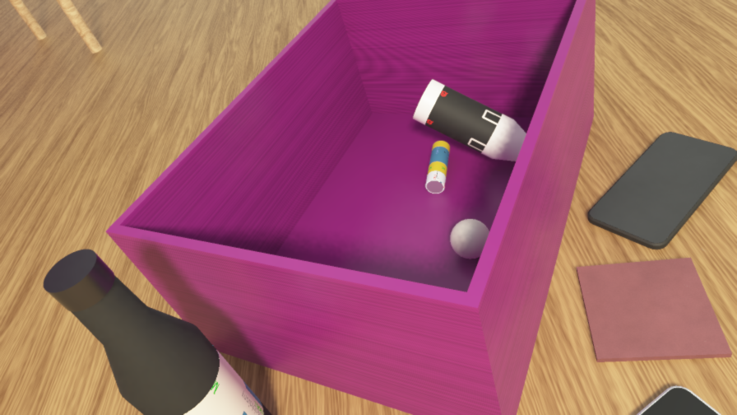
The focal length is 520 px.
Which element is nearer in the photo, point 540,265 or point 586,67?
point 540,265

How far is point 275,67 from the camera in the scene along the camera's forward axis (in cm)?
55.3

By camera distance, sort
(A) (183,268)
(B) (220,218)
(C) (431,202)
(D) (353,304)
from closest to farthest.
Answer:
(D) (353,304) → (A) (183,268) → (B) (220,218) → (C) (431,202)

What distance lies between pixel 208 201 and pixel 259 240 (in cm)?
8.8

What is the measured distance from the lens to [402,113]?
28.45 inches

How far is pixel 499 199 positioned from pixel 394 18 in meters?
0.251

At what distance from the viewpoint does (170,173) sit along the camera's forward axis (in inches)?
17.66

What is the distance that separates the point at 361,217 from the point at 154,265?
0.242 metres

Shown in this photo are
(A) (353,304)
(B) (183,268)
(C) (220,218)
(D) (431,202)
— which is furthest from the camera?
(D) (431,202)

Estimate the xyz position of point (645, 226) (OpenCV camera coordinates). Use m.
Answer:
(0.250, 0.017, 0.473)

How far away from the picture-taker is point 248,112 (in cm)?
52.5

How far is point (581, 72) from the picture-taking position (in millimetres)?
490

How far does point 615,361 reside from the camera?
400 millimetres

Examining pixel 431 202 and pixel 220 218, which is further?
pixel 431 202

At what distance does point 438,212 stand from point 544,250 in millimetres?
162

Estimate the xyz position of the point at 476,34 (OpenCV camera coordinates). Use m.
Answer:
(0.123, -0.196, 0.593)

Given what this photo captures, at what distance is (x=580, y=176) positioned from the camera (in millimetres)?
551

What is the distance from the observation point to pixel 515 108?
64.1cm

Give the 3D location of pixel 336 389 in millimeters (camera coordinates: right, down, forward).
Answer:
(-28, 155, 447)

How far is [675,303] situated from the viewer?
416 mm

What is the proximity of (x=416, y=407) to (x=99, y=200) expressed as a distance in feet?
1.983

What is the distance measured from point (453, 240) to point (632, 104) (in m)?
0.300

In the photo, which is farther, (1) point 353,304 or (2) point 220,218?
(2) point 220,218
